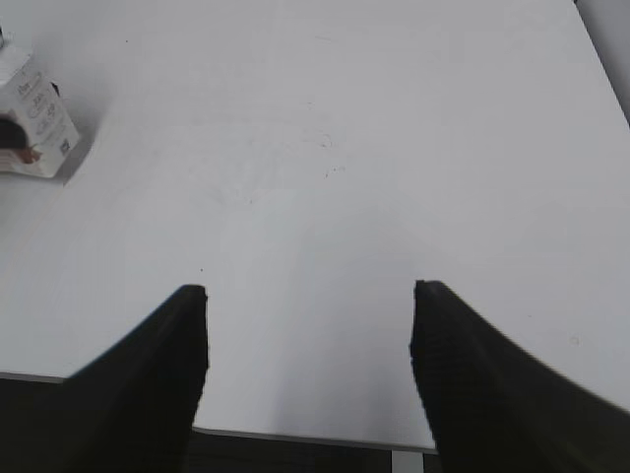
Q: Need the left-right offset of the bottle at x=31, y=118 wrt the fingertips. Give it in cm.
A: 21.1 to the left
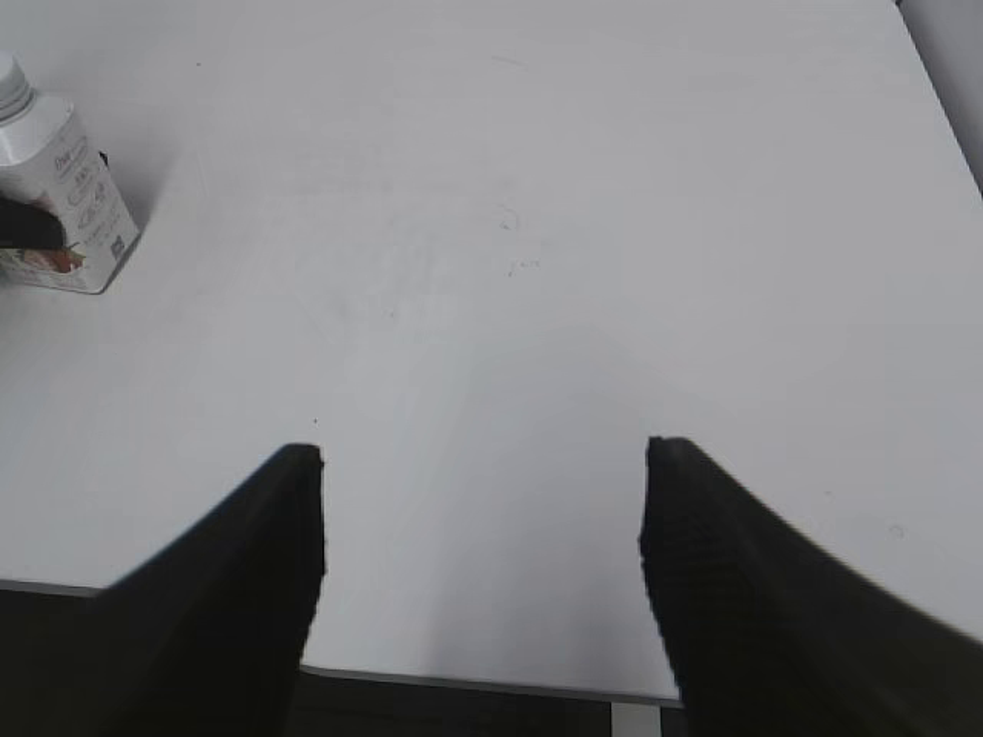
Q: Need the left-right offset of the bottle at x=62, y=191 wrt the fingertips. Give it in cm.
A: 20.4 to the left
